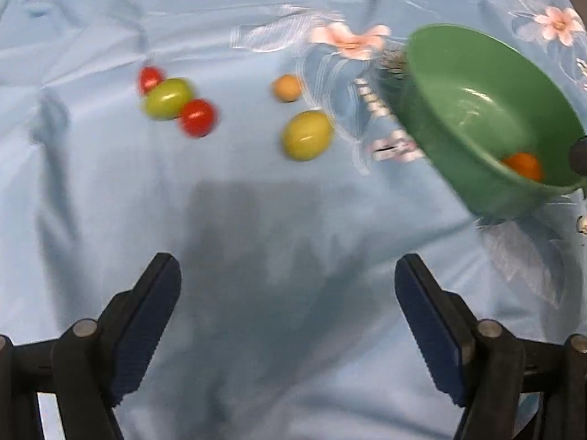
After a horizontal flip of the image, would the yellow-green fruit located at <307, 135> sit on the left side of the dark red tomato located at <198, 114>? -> yes
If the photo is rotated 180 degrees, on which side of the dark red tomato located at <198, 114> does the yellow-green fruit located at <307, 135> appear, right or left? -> left
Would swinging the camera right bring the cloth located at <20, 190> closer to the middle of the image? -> no
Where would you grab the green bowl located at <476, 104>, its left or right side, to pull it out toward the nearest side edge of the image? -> right
